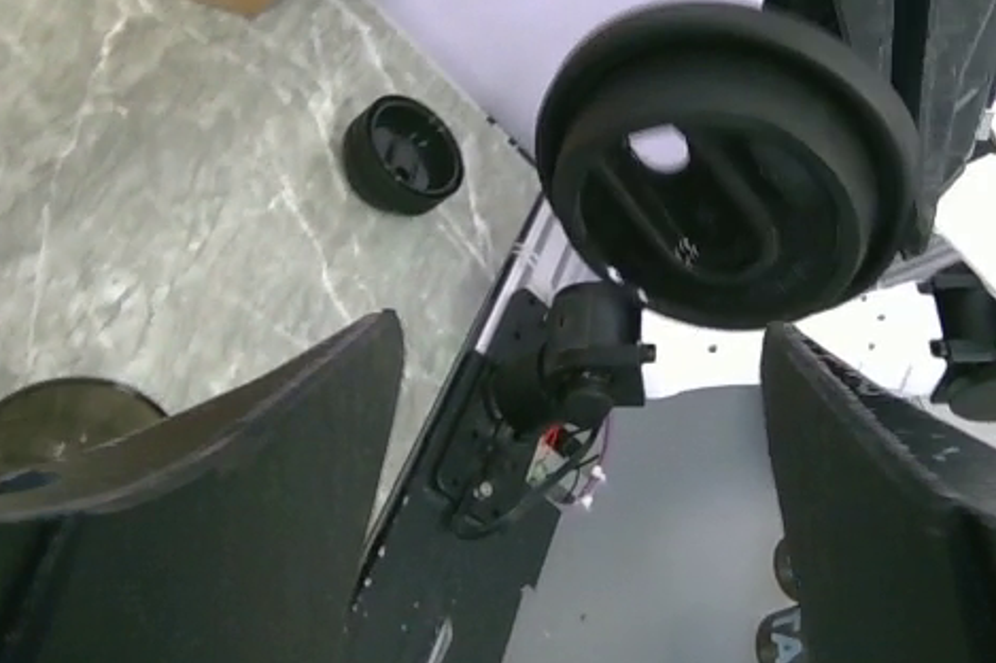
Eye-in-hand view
* **camera depth of the black lid at column 404, row 158:** 0.63 m
* **the black lid at column 404, row 158 span across:** 0.09 m
